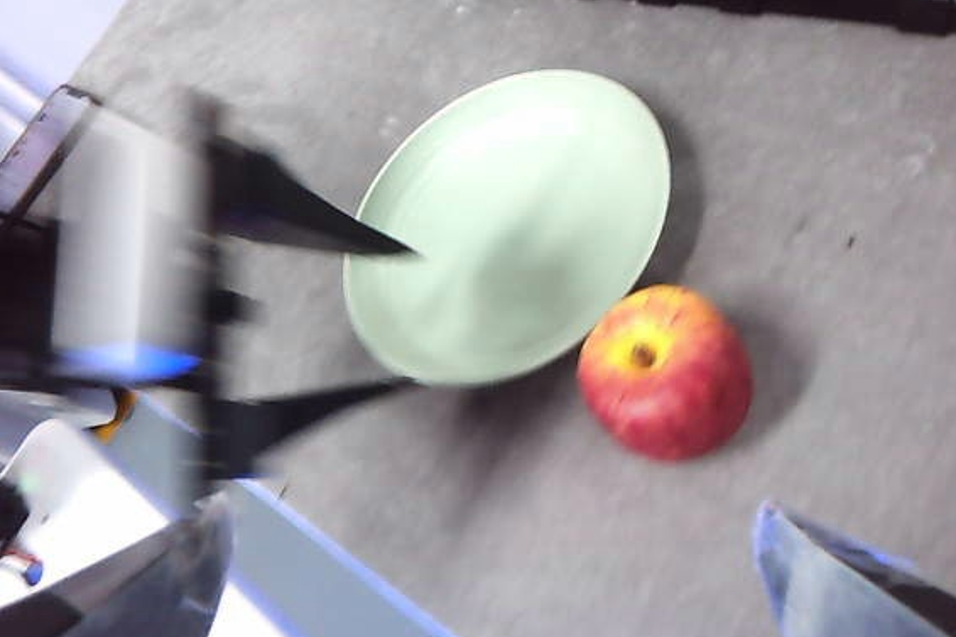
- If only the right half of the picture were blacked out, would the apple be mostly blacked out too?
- yes
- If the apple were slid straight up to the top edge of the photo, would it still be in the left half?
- no
